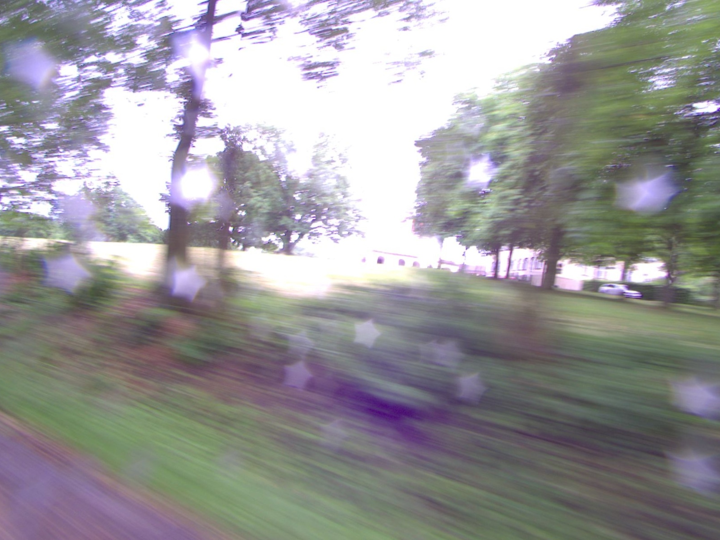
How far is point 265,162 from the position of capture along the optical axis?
6.65 m

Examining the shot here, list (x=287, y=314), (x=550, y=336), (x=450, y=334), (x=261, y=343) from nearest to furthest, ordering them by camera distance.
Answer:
1. (x=550, y=336)
2. (x=450, y=334)
3. (x=261, y=343)
4. (x=287, y=314)

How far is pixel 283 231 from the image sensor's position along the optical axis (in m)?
71.5

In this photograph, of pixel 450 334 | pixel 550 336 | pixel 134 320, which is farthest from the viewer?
pixel 134 320

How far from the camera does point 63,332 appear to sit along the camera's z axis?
712cm

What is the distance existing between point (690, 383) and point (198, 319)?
585cm

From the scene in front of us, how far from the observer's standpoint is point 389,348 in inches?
176

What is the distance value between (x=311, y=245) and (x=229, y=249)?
66193 mm

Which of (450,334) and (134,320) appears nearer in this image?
(450,334)

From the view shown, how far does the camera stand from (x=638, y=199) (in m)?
5.76

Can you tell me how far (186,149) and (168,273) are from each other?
183 centimetres

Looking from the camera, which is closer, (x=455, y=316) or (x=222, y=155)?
(x=455, y=316)

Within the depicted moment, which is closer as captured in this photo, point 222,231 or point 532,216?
point 532,216

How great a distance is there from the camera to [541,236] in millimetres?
4627

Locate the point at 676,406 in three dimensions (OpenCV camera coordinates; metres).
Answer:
(2.73, 1.13, 3.67)

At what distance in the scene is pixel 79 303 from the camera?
8203mm

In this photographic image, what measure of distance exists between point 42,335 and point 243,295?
3.03 metres

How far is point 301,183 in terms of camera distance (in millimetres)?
71197

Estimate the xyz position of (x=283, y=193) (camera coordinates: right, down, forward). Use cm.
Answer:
(-1295, -1244, 7647)

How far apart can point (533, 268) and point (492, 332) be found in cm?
104

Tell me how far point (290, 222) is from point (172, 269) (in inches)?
2478

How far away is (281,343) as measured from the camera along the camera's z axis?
225 inches

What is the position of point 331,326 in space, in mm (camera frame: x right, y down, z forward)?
(-380, 738, 6062)
